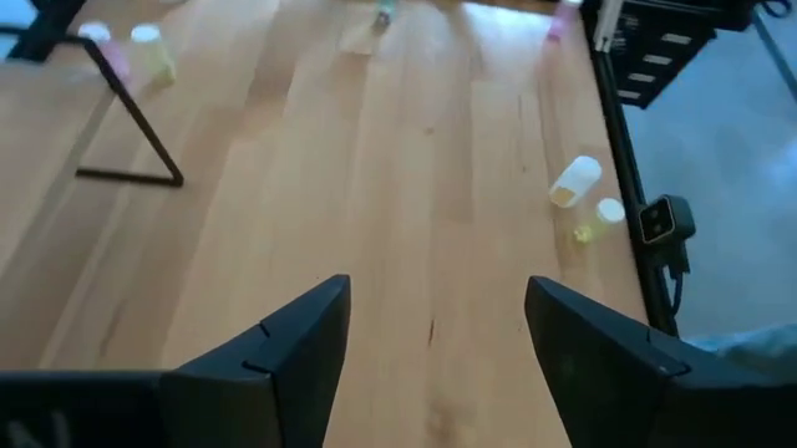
Prompt: What is the fingertip distance to the white ribbed cap at pixel (610, 207), in mm?
Response: 361

Prompt: Is the white bottle at pixel (579, 178) less than 200 millimetres away from the gripper tips or not? Reply YES or NO.
Response: NO

